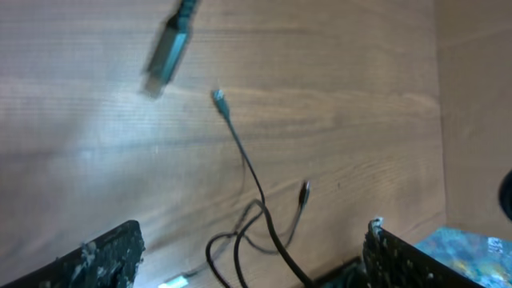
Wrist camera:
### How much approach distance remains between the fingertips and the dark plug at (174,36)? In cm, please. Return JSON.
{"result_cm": 31.6}

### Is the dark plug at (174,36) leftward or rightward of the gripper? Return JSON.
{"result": "left"}

